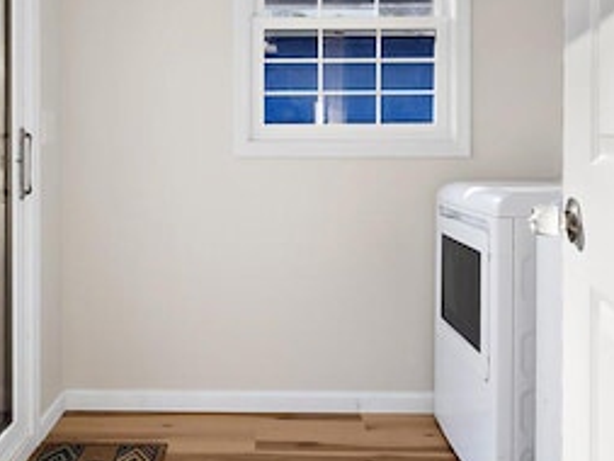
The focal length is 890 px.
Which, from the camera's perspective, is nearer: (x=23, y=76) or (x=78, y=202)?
(x=23, y=76)

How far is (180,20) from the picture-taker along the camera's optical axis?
12.2ft

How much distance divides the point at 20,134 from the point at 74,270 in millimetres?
839

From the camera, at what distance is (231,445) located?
11.5ft

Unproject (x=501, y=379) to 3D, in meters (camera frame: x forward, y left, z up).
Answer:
(2.96, -0.61, -0.47)

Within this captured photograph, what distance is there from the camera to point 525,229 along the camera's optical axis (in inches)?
115

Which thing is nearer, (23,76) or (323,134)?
(23,76)

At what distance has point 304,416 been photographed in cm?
388

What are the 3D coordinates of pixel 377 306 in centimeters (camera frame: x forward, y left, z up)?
(389, -29, -32)

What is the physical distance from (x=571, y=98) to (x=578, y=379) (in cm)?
41

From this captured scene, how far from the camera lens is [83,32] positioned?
3.69m

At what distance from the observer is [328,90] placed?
387cm

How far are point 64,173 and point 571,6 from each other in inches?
110

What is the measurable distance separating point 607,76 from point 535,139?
2727 mm

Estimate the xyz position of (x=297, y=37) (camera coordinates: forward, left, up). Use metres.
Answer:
(3.84, 0.05, 0.84)

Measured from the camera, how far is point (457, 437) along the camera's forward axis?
3419 mm

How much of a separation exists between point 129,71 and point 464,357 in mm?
1786

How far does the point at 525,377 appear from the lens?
2935 mm

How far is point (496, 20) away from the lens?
381 cm

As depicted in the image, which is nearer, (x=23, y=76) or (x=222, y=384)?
(x=23, y=76)

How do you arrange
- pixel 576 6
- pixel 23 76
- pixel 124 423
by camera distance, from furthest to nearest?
pixel 124 423 → pixel 23 76 → pixel 576 6

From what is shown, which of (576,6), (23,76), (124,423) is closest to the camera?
(576,6)

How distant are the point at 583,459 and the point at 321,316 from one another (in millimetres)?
2585
